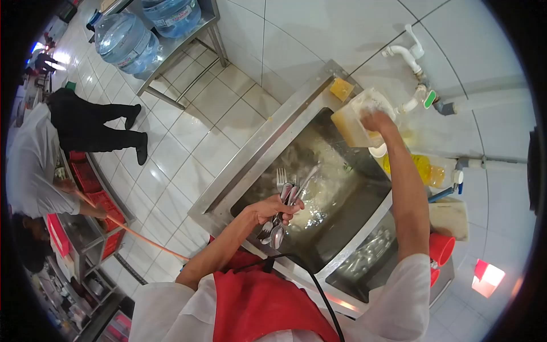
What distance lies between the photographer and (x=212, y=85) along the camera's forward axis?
1.22 metres

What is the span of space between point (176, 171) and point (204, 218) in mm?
967

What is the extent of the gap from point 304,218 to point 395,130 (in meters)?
0.54

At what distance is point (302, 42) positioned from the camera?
1.677 feet

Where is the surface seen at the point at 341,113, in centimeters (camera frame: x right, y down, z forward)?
(18.6, -15.7, 43.6)

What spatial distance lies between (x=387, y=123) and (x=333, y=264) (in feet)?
1.70

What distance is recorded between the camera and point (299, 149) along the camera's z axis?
0.74m

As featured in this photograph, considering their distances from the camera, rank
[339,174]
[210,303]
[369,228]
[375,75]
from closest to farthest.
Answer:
1. [210,303]
2. [375,75]
3. [369,228]
4. [339,174]

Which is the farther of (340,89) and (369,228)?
(369,228)

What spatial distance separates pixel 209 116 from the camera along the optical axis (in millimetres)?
1258

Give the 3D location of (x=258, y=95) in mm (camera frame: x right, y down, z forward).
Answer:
(-121, -590, 1282)

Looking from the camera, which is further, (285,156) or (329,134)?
(285,156)

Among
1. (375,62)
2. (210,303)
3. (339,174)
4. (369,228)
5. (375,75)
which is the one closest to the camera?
(210,303)

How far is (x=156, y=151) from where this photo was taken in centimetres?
122.2

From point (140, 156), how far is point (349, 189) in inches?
62.32

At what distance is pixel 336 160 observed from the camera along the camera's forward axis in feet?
2.42

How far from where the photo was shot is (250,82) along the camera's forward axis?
1.26 meters

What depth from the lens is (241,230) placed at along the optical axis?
16.09 inches

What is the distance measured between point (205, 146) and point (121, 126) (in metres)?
0.89

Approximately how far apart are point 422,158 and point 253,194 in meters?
0.64

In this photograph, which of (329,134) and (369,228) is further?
(329,134)

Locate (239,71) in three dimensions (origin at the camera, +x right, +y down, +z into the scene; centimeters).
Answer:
(-27.3, -79.6, 122.7)

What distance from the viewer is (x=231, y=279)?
0.28 m
